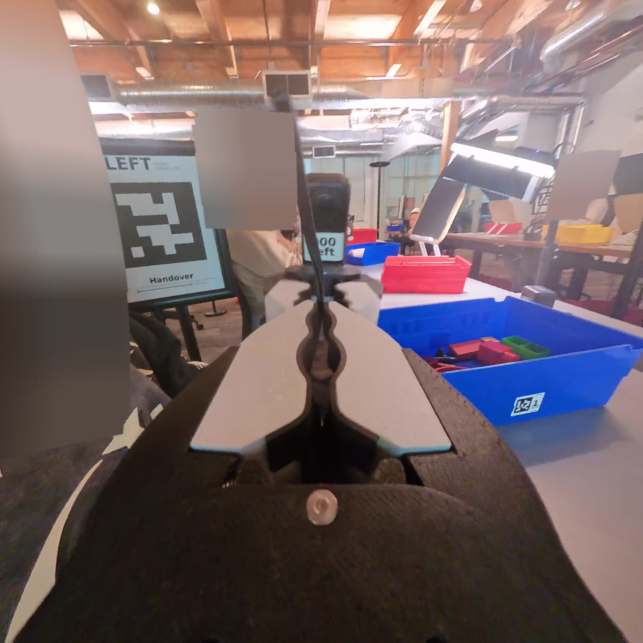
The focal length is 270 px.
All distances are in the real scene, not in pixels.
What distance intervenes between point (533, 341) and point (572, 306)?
413mm

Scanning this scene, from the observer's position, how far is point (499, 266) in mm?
3031

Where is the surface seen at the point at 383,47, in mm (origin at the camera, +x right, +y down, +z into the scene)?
(968, -4246, 4179)

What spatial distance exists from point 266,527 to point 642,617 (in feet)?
1.02

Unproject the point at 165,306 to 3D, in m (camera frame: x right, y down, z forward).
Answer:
(-0.331, -0.031, 0.573)

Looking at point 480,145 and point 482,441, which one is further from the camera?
point 480,145

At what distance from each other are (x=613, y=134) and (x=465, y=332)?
236.92 inches

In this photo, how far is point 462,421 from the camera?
0.07 m

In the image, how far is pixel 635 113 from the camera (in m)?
3.73

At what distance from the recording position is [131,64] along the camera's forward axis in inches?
145.50

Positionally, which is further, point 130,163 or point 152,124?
point 152,124

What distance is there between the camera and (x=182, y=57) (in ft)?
12.79

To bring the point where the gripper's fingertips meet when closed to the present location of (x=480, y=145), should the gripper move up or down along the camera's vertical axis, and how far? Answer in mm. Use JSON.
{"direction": "up", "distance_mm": 497}

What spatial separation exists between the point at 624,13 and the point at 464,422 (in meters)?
4.73

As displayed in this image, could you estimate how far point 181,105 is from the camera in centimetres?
391.8

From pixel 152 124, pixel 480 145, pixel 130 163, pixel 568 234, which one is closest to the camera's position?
pixel 130 163

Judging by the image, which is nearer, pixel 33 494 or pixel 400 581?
pixel 400 581

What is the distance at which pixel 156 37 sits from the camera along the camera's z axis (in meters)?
3.60

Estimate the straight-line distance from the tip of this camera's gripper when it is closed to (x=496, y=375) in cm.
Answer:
25.4

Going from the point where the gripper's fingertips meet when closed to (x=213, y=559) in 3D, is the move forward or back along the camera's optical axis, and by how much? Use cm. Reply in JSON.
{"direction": "back", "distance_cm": 10.1}

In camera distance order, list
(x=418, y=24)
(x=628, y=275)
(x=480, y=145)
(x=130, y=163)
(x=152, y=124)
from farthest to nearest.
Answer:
(x=152, y=124), (x=418, y=24), (x=628, y=275), (x=480, y=145), (x=130, y=163)

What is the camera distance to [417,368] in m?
0.09

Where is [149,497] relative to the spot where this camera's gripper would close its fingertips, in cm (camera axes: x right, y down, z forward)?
(-3.5, 4.4, -9.0)

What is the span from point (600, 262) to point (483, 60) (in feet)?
14.01

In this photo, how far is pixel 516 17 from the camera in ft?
10.89

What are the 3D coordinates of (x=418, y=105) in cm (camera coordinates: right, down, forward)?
(158.9, -352.0, 440.6)

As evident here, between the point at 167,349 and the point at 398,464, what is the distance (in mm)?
378
